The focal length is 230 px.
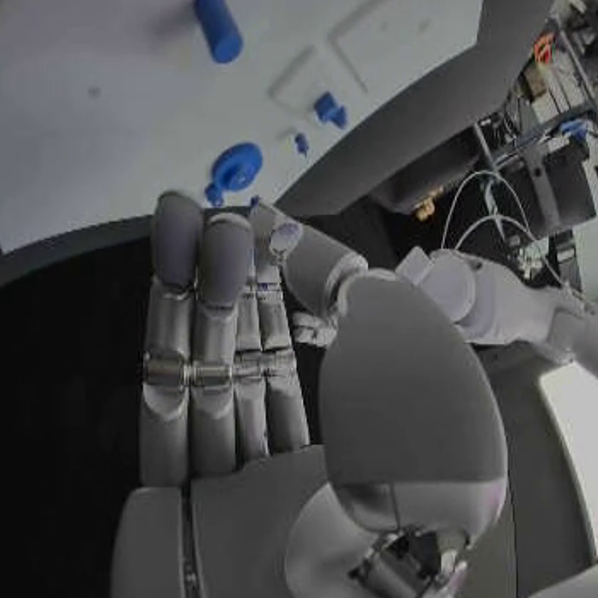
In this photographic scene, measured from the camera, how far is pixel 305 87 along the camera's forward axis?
7.43 inches

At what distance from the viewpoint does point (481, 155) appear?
2.713 ft

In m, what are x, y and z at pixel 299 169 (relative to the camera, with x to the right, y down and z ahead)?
(-0.001, -0.169, 0.352)

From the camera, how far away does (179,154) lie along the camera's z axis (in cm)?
18.8

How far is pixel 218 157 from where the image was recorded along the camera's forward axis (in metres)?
0.23

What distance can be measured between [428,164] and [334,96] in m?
1.23

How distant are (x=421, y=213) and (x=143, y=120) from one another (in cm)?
219.9

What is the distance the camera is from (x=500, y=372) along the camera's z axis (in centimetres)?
181.0

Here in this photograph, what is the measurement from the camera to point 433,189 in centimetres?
121.1

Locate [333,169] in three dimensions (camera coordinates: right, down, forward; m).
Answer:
(0.068, -0.213, 0.438)

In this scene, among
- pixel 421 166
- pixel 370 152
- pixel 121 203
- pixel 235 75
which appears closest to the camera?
pixel 235 75

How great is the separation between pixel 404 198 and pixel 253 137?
131.4cm

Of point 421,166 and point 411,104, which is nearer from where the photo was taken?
point 411,104

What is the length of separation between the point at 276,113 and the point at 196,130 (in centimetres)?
8.2

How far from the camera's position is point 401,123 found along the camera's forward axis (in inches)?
13.79

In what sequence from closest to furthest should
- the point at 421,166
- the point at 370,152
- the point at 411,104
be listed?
the point at 411,104, the point at 370,152, the point at 421,166

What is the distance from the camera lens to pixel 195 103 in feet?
0.49

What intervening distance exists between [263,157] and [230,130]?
3.01 inches

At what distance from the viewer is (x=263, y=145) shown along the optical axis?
0.815ft

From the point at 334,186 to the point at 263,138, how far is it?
0.34 m

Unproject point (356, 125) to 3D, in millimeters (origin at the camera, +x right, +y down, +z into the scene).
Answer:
(87, -217, 311)

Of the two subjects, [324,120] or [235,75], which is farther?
[324,120]

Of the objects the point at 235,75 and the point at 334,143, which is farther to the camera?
the point at 334,143
